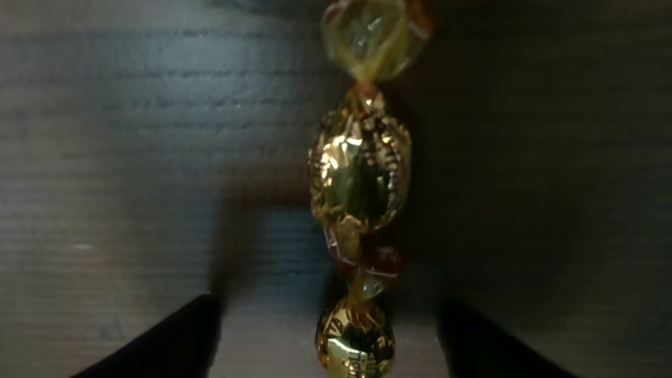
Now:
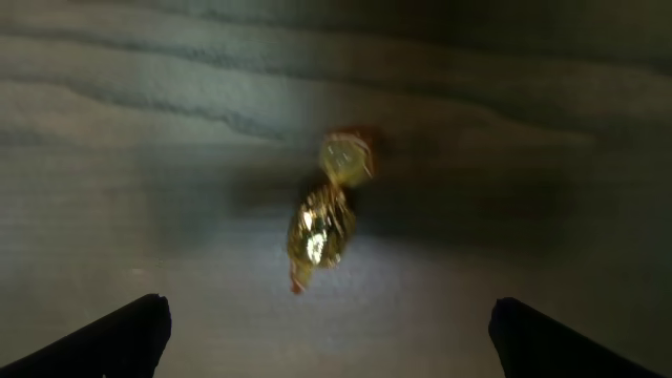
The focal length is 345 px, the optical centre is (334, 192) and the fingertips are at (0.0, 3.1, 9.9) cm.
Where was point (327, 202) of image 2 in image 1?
[359, 115]
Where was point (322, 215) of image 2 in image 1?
[353, 138]
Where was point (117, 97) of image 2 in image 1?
out of view
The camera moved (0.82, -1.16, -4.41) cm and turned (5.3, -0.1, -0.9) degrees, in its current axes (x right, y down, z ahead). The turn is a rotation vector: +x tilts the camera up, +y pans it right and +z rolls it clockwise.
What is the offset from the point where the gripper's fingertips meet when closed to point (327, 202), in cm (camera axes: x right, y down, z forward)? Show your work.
Match in image 1: (359, 115)
Lens distortion: small
Without the rotation = (359, 115) rotated by (-5.3, 0.1, 0.9) degrees = (360, 148)
Parallax in y = 148 - 202 = -54 px
Pixels from centre = 148 - 192 = -44 px
Depth = (focal length × move down - pixels from centre × move ahead) / parallax = (345 × (-1.16) - (-44) × (-4.41)) / (-54) = (-400.2 - 194.04) / (-54) = -594.24 / (-54) = 11.0 cm
Right of the camera = (x - centre x) × depth / focal length = (327 - 334) × 11.0 / 345 = -0.2 cm
Down from the camera = (y - centre y) × depth / focal length = (202 - 192) × 11.0 / 345 = 0.3 cm
Offset = (right, down, depth) - fingertips = (-0.2, 0.3, 11.0) - (0.0, 3.1, 9.9) = (-0.2, -2.8, 1.1) cm
Between the fingers? no
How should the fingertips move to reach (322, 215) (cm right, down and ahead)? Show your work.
Match in image 1: (353, 138)
Lens distortion: small
Without the rotation = (353, 138) rotated by (-5.3, 0.1, 0.9) degrees = (354, 171)
Parallax in y = 171 - 215 = -44 px
Pixels from centre = 171 - 192 = -21 px
Depth = (focal length × move down - pixels from centre × move ahead) / parallax = (345 × (-1.16) - (-21) × (-4.41)) / (-44) = (-400.2 - 92.61) / (-44) = -492.81 / (-44) = 11.2 cm
Right of the camera = (x - centre x) × depth / focal length = (322 - 334) × 11.2 / 345 = -0.4 cm
Down from the camera = (y - centre y) × depth / focal length = (215 - 192) × 11.2 / 345 = 0.7 cm
Offset = (right, down, depth) - fingertips = (-0.4, 0.7, 11.2) - (0.0, 3.1, 9.9) = (-0.4, -2.4, 1.3) cm
Between the fingers? no
